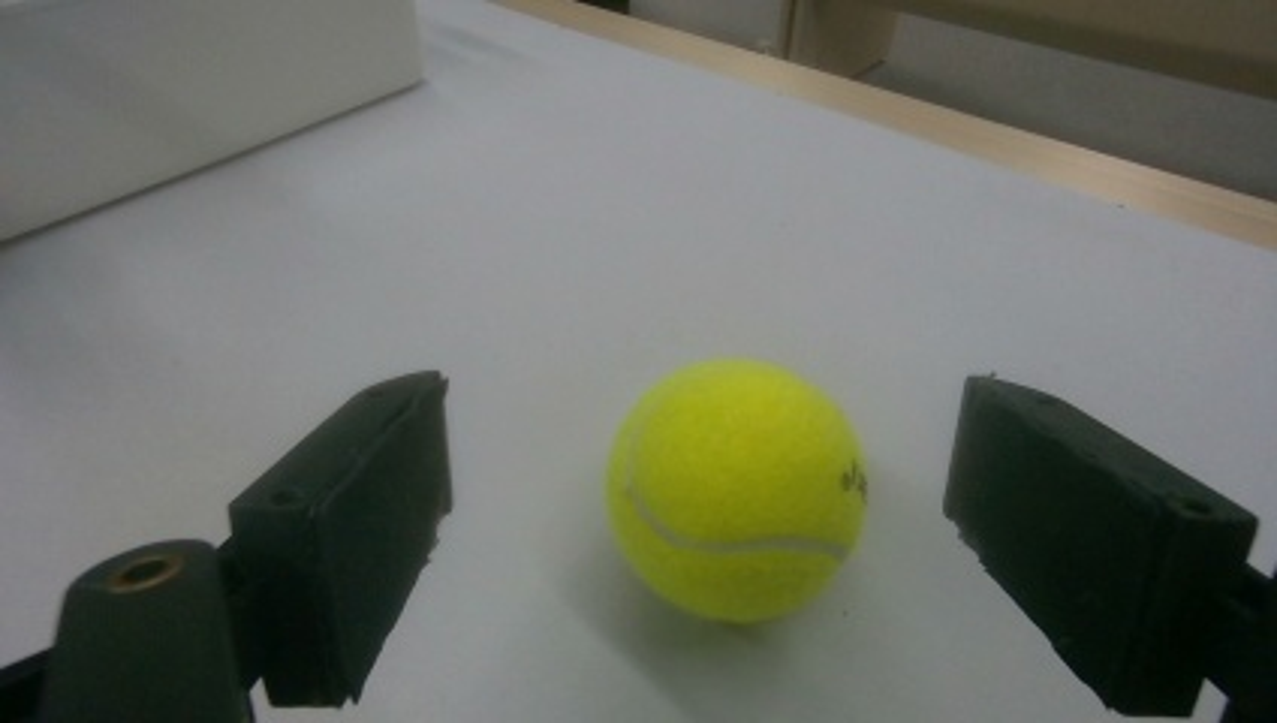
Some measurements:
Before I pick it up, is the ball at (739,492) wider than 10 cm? no
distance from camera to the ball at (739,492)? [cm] The ball at (739,492) sits about 14.0 cm away.
